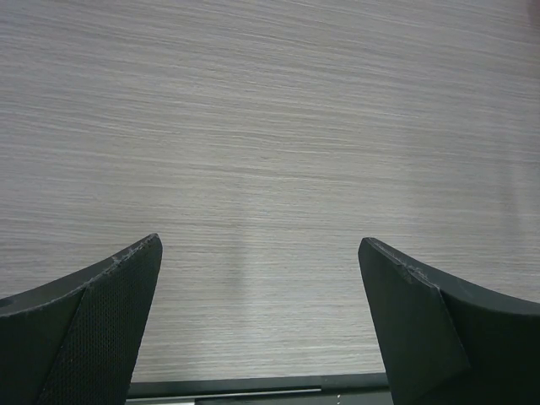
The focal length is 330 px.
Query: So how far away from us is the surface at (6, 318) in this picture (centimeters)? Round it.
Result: 6
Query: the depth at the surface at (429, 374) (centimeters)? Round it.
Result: 9
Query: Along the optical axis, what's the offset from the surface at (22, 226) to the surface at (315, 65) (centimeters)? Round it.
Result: 12
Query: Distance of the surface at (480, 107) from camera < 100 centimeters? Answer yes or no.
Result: yes
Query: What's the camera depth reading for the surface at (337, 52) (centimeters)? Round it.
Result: 46
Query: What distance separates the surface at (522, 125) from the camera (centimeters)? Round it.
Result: 51
